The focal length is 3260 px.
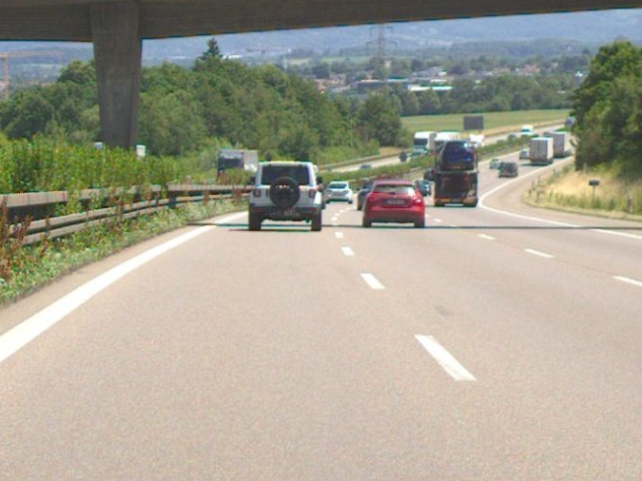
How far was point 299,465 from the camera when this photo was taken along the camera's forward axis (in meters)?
16.2

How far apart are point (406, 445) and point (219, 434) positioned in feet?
3.88

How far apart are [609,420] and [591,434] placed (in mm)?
896

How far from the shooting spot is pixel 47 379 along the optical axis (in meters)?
22.1

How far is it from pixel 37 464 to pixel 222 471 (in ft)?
3.05

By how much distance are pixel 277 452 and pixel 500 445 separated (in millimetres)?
1336

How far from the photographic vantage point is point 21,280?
115ft

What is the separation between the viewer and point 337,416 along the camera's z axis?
755 inches

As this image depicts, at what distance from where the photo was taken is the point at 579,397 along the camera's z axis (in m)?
21.0

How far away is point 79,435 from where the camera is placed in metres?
17.8

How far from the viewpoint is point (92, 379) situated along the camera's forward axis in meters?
22.2

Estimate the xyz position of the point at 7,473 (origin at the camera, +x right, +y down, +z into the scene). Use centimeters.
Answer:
(-150, 111, 1560)

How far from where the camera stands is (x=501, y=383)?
73.4ft

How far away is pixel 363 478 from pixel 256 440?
2.17 meters

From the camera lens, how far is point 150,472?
51.9ft

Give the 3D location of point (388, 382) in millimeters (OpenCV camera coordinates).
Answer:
(458, 960, 22238)

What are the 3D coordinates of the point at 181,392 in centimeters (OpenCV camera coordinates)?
(-91, 97, 2109)
